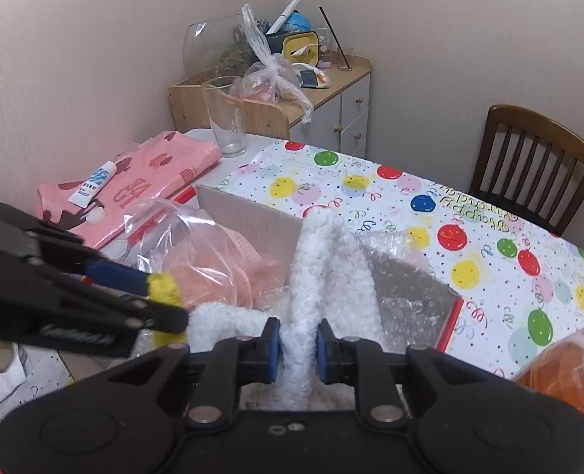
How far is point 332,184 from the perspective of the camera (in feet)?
1.58

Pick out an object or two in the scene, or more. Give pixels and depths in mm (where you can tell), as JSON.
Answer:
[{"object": "cardboard box", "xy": [259, 224], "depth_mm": 296}, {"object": "empty glass", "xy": [223, 114]}, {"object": "white fluffy cloth", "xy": [329, 261], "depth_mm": 154}, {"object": "pink folded package", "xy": [138, 178], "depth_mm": 523}, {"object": "tabletop", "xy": [449, 220], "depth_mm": 412}, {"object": "orange bottle", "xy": [582, 365]}]

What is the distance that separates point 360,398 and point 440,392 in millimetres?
19

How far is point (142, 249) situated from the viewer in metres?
0.28

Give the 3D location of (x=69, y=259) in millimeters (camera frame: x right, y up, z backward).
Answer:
(-143, -12, -161)

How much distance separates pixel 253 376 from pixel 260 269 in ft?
0.63

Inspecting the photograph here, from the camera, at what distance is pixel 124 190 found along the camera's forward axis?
19.67 inches

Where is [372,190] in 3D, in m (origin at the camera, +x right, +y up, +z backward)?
(0.125, 0.074, -0.468)

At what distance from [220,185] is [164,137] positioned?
0.23 metres

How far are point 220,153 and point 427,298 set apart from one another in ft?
1.44

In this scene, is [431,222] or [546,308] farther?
[431,222]

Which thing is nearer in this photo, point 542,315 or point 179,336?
point 179,336

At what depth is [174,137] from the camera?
583mm

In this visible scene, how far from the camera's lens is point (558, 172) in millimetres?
770

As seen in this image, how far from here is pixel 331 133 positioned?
817 millimetres

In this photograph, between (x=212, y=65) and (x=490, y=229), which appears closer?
(x=490, y=229)

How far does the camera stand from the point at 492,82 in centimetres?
76.6

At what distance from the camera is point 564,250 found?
352mm
